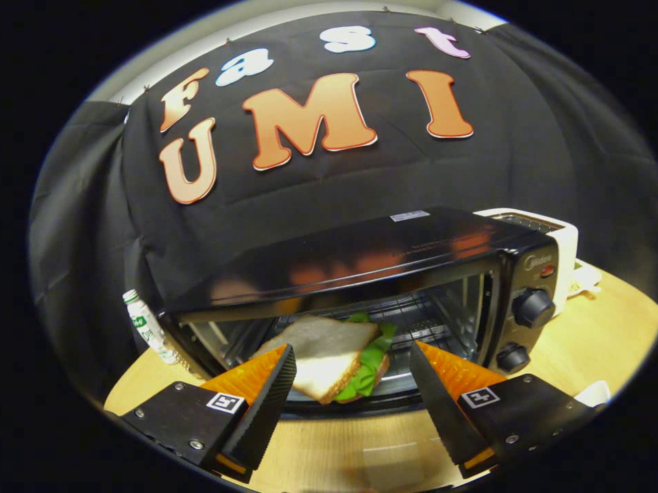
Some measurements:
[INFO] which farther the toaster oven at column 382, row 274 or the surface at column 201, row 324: The surface at column 201, row 324
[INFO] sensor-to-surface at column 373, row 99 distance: 467 millimetres
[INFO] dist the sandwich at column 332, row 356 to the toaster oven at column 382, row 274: 104 millimetres
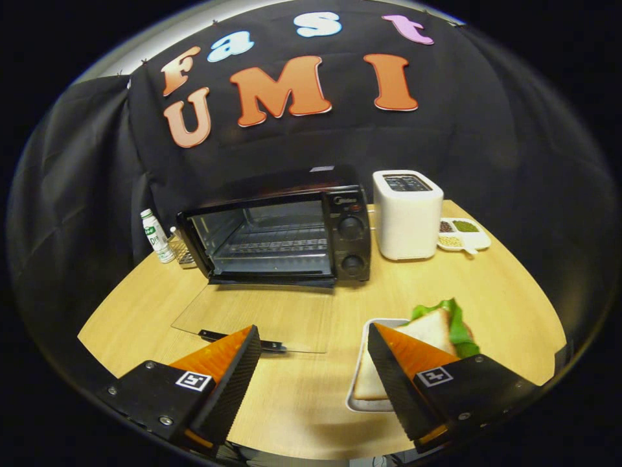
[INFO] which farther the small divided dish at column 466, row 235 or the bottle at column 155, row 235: The bottle
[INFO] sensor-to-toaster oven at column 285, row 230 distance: 489 millimetres
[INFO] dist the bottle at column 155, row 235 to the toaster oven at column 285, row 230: 385 millimetres
